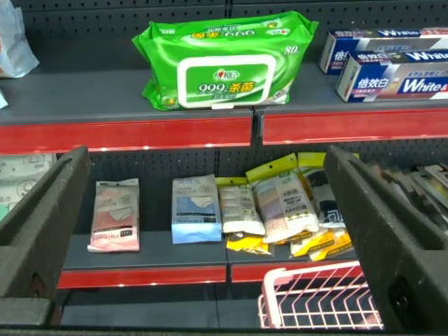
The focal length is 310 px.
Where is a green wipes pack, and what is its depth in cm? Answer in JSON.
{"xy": [225, 62], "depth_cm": 33.5}
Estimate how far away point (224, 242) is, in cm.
71.3
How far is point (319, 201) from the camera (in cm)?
67.1
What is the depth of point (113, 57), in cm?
53.2
